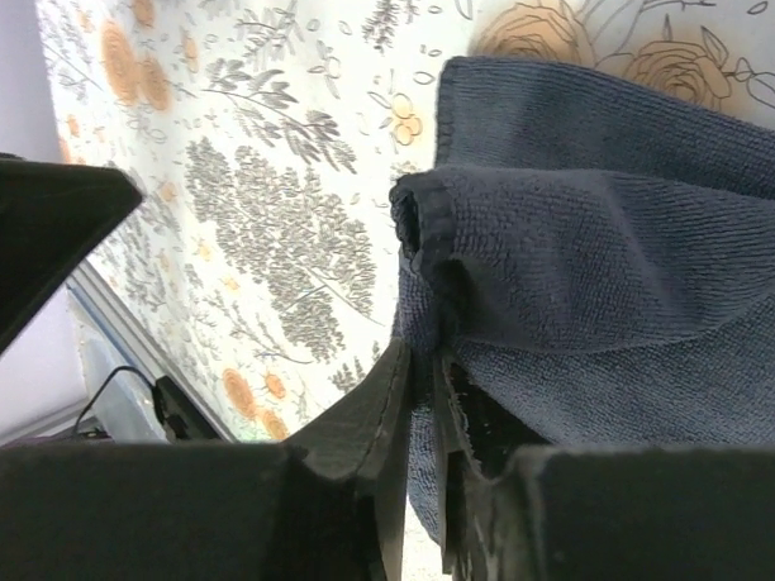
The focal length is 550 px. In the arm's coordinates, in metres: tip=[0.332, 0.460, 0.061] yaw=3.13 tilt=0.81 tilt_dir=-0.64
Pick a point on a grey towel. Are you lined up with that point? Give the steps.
Grey towel: pixel (709, 303)
Spot straight below the gripper: (527, 282)
Offset right in the picture: about 0.058 m
Offset up in the picture: about 0.017 m (as if seen from straight overhead; perspective puts the point's pixel below the landing spot)
Picture right, in the arm's axes = (cos(yaw), sin(yaw)) = (cos(3.13), sin(3.13)) = (-1.000, 0.012)
Picture up, in the arm's axes = (-sin(yaw), cos(yaw)) = (-0.012, -1.000)
Move = offset right * picture right + offset up * picture up = 0.058 * (-1.000, 0.012) + 0.017 * (-0.012, -1.000) = (-0.058, -0.016) m
Goal = tip + move = (0.332, 0.460) + (-0.058, -0.016) = (0.274, 0.444) m
Length of the move = sqrt((-0.058)^2 + (-0.016)^2) = 0.060 m
Lined up (within 0.02 m)? 0.060 >= 0.02, so no
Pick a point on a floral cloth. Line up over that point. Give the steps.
Floral cloth: pixel (243, 81)
Spot straight below the gripper: (527, 282)
Offset right in the picture: about -0.153 m
Offset up in the picture: about 0.056 m
Picture right, in the arm's axes = (cos(yaw), sin(yaw)) = (cos(3.13), sin(3.13)) = (-1.000, 0.012)
Picture up, in the arm's axes = (-sin(yaw), cos(yaw)) = (-0.012, -1.000)
Move = offset right * picture right + offset up * picture up = -0.153 * (-1.000, 0.012) + 0.056 * (-0.012, -1.000) = (0.152, -0.058) m
Goal = tip + move = (0.332, 0.460) + (0.152, -0.058) = (0.484, 0.402) m
Length of the move = sqrt(0.152^2 + (-0.058)^2) = 0.163 m
Lined up before moving (within 0.02 m)? 0.163 >= 0.02, so no
